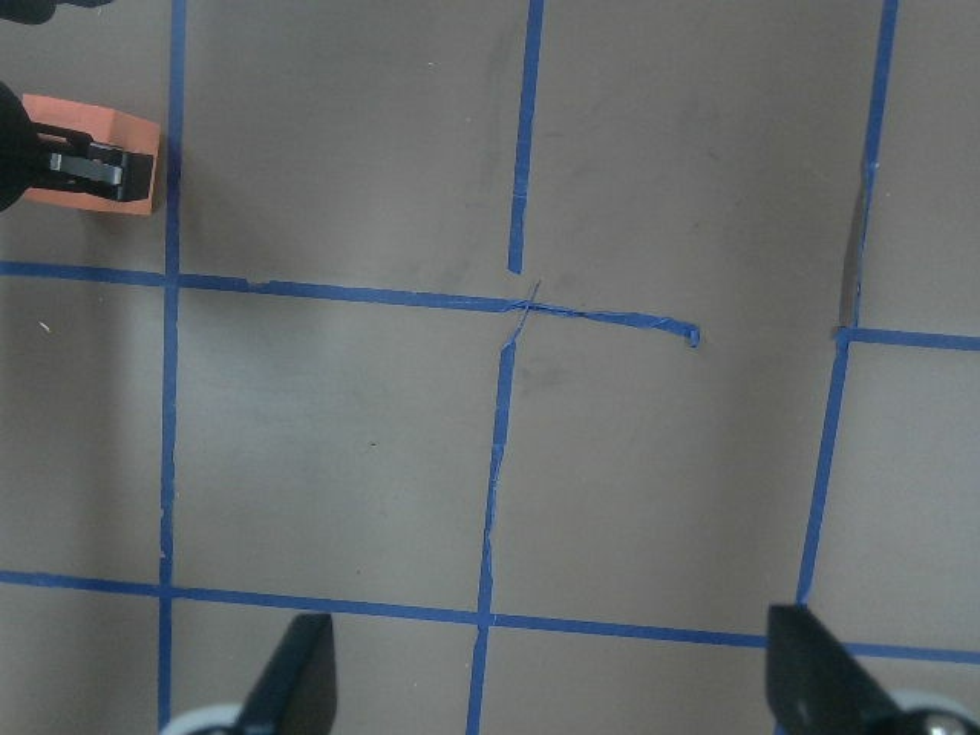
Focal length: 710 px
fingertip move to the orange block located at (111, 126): 250mm to the left, 178mm up, 293mm forward
